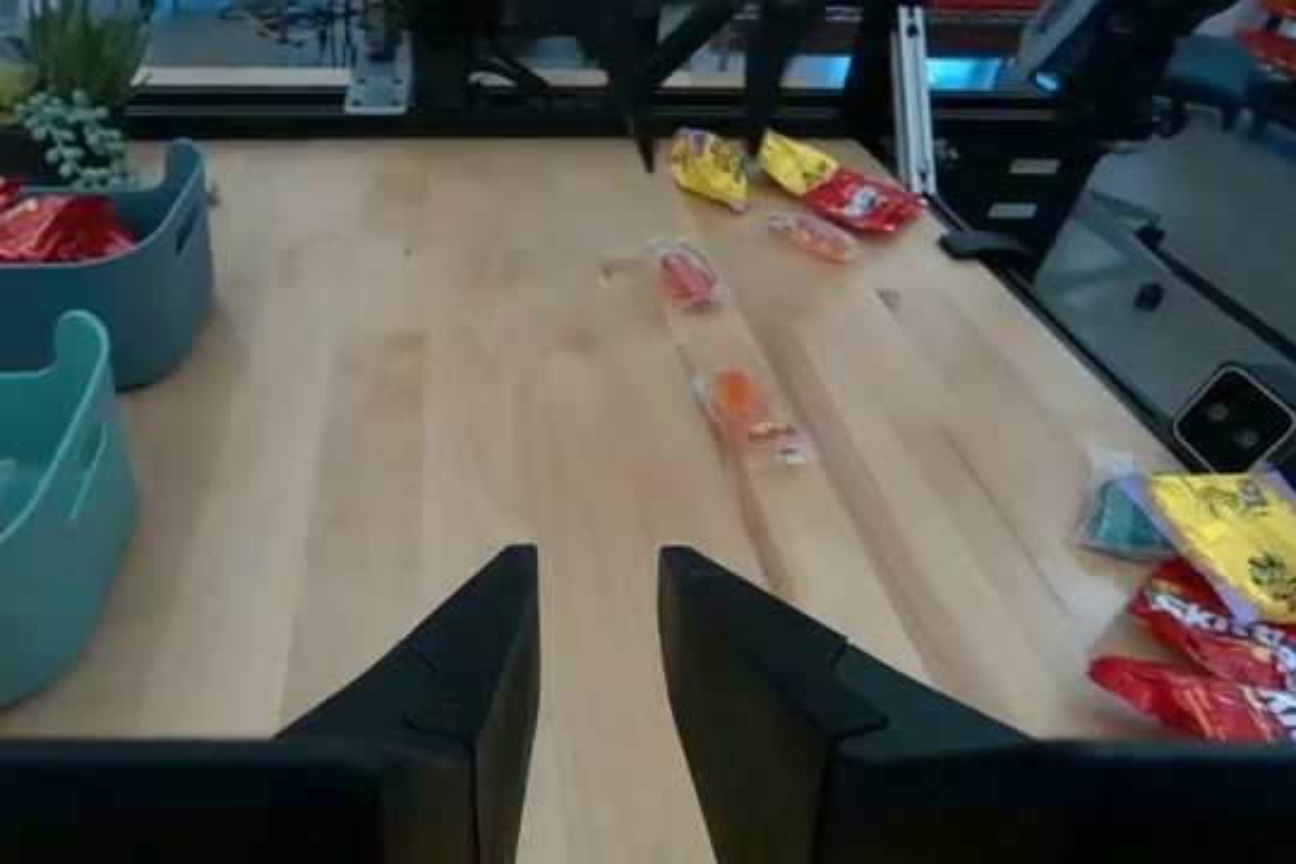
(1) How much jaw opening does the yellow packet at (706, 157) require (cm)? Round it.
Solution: approx. 6 centimeters
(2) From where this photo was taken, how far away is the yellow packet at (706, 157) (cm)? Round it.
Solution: approx. 58 centimeters
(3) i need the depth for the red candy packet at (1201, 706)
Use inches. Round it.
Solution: approx. 10 inches
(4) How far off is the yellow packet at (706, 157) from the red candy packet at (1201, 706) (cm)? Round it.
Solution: approx. 46 centimeters
